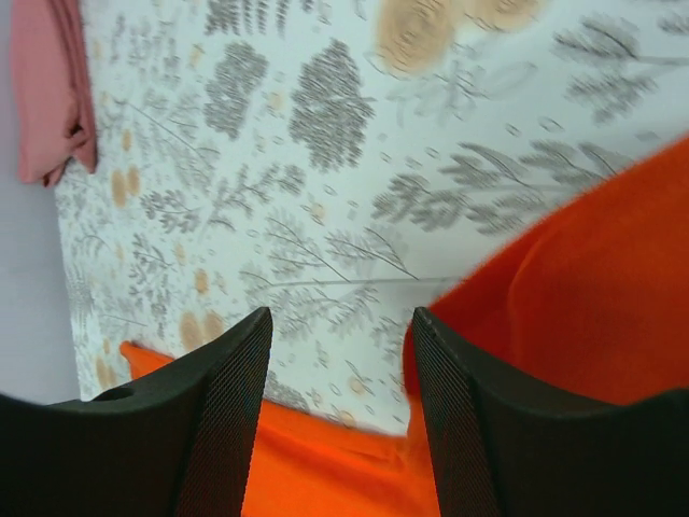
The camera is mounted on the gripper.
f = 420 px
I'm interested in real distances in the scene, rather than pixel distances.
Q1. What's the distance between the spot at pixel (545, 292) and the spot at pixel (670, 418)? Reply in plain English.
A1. Somewhere around 11.9 cm.

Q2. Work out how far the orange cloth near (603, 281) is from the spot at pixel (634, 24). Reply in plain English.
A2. Somewhere around 7.9 cm.

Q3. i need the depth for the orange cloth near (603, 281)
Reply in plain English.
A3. It's roughly 13.5 cm from the lens.

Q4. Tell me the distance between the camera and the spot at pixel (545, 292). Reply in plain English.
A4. About 14.7 cm from the camera.

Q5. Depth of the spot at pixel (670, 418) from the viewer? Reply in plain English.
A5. I'd say 3.6 cm.

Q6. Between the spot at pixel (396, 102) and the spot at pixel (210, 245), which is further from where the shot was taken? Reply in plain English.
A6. The spot at pixel (210, 245) is the farther one.

